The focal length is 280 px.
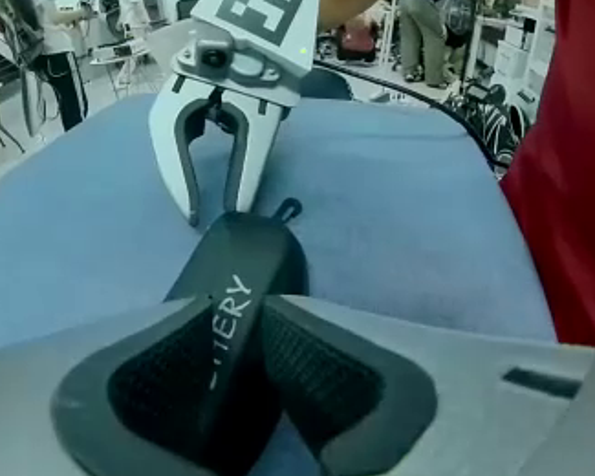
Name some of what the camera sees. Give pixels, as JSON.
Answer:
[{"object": "printed lid", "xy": [238, 290]}]

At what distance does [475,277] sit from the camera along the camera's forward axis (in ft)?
0.695

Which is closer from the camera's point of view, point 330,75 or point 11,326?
point 11,326

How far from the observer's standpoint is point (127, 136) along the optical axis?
34.9 cm

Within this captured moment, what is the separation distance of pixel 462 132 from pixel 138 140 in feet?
1.539

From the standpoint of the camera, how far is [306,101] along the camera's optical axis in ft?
1.374

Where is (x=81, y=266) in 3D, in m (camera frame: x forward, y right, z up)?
(0.207, -0.189, -0.036)

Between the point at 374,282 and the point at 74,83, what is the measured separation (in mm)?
1888

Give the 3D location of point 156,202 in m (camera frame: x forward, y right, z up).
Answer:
(0.264, -0.146, 0.033)

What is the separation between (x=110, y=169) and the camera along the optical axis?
0.971 ft

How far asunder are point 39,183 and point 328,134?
0.403 meters

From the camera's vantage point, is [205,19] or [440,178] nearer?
[205,19]

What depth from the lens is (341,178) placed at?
0.949 feet

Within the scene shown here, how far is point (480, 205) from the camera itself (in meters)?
0.261

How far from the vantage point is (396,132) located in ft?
1.151

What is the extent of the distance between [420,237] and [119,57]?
2.050 metres

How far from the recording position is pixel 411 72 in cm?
268.6

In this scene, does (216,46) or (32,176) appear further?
(32,176)
